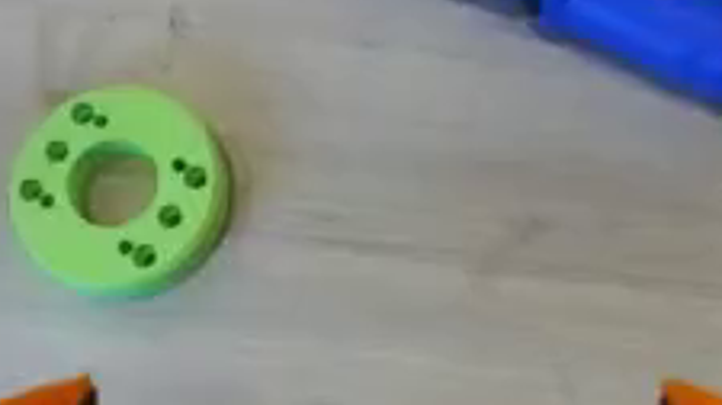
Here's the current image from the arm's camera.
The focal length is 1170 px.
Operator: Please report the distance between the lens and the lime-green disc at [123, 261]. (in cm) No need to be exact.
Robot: 48
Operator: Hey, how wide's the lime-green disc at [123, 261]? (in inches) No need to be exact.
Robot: 4
